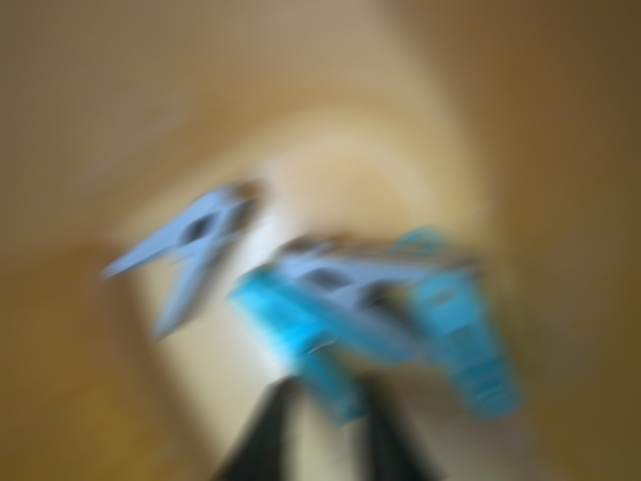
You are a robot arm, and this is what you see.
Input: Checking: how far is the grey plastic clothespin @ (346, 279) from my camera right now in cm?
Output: 7.3 cm
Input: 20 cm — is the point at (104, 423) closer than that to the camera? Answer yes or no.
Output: yes
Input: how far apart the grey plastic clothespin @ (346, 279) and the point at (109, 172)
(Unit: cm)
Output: 8.5 cm
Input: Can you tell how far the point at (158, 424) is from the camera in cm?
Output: 11.7 cm
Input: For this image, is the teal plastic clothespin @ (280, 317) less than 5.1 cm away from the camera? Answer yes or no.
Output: no
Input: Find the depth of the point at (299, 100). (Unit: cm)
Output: 8.3 cm
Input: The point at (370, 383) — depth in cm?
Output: 8.9 cm
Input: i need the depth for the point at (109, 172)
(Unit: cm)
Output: 9.1 cm
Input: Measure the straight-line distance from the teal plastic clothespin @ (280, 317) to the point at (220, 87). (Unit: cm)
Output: 7.0 cm
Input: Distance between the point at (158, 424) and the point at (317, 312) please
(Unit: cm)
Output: 9.5 cm
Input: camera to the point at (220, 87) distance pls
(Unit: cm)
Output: 8.5 cm
